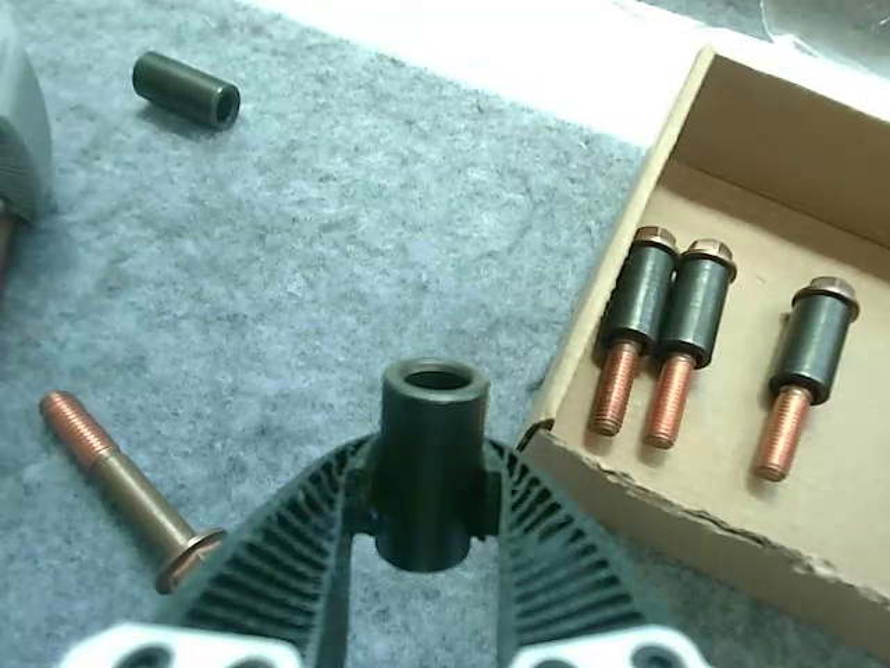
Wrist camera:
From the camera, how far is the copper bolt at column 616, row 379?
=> Approximately 19.7 cm
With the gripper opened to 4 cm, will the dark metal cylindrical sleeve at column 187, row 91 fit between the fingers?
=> Yes
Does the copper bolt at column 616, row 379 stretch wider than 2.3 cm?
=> No
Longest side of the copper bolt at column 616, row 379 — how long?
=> Approximately 3.1 cm
